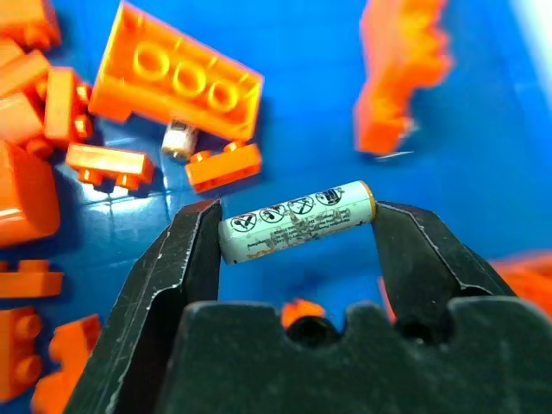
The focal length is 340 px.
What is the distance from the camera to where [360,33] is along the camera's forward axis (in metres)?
0.183

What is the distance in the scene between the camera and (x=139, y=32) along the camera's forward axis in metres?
0.130

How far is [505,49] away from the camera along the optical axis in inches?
7.37

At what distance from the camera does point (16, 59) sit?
14.2 cm

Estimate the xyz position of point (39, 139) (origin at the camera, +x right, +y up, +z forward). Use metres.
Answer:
(-0.096, 0.028, 0.139)

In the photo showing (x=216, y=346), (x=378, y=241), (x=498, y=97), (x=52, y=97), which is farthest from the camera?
(x=498, y=97)

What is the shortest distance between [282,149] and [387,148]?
0.048 m

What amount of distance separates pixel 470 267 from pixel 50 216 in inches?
5.72

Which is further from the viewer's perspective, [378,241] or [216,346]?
[378,241]

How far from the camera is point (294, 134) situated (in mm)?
164

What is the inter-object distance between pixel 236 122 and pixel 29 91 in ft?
0.290

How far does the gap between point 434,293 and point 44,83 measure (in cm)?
16.5

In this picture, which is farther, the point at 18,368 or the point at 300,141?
the point at 300,141

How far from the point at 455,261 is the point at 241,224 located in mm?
60

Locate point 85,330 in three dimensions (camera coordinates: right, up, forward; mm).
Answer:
(-64, -43, 115)

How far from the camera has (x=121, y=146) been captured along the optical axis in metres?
0.154

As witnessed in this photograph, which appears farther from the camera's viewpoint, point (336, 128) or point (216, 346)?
point (336, 128)

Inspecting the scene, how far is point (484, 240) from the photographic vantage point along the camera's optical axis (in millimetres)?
161

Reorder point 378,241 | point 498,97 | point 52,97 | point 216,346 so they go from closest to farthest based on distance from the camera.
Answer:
point 216,346
point 378,241
point 52,97
point 498,97

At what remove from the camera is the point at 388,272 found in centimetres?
9.7

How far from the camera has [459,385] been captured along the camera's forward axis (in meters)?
0.049

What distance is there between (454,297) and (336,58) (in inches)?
5.88

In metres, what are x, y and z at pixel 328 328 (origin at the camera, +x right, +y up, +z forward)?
(0.010, -0.022, 0.060)
